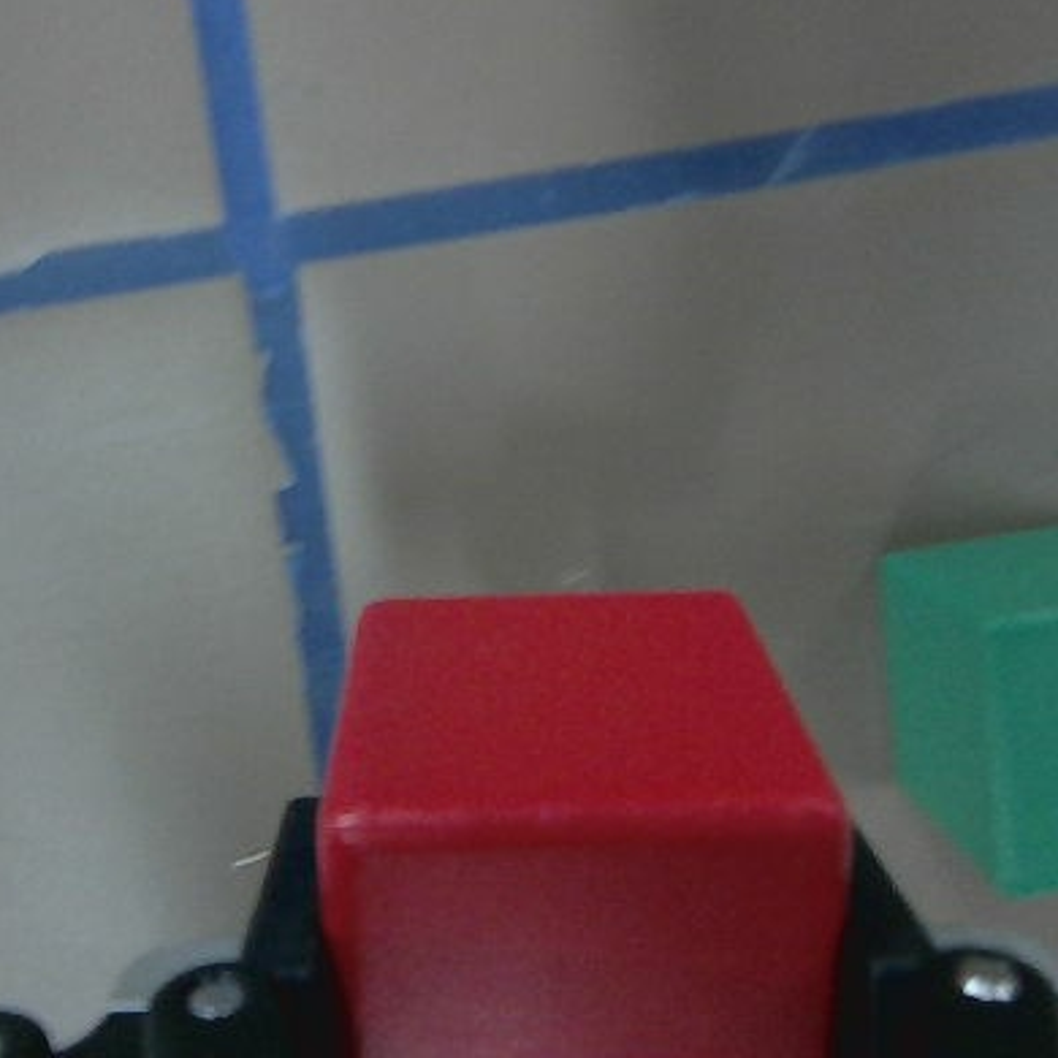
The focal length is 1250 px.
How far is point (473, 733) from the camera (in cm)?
11.8
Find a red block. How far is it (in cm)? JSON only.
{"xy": [590, 828], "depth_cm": 10.7}
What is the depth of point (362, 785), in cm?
11.2
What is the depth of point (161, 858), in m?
0.259
